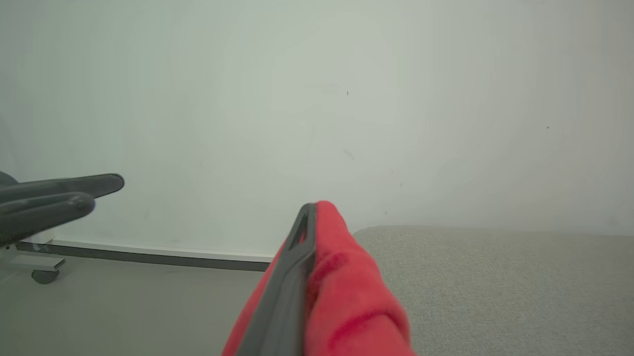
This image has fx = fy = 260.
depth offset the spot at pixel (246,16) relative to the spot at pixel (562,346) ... 376 millimetres
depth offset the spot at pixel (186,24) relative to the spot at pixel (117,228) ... -202 millimetres
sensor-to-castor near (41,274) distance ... 727 millimetres
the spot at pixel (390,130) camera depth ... 677 millimetres
